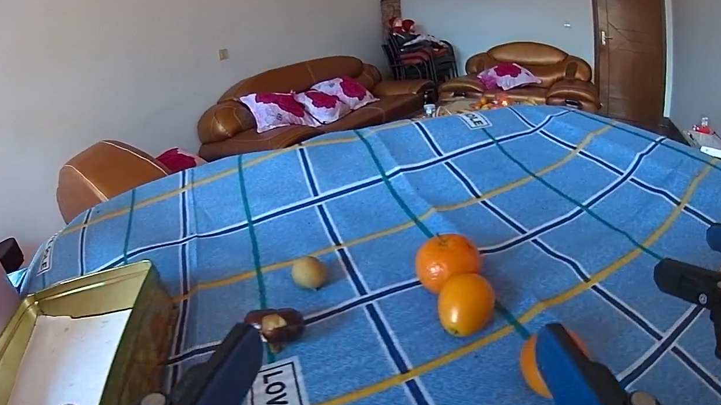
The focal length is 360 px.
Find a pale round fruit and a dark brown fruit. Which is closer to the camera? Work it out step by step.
Pale round fruit: at (310, 273), depth ≈ 27.3 cm
Dark brown fruit: at (279, 327), depth ≈ 20.9 cm
Depths: 20.9 < 27.3
Closer: dark brown fruit
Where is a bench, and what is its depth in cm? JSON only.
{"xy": [611, 203], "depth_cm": 31.9}
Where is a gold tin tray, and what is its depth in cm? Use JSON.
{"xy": [148, 297], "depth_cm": 21.9}
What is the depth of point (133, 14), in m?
1.635
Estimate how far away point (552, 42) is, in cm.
337.5
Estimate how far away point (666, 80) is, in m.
2.962
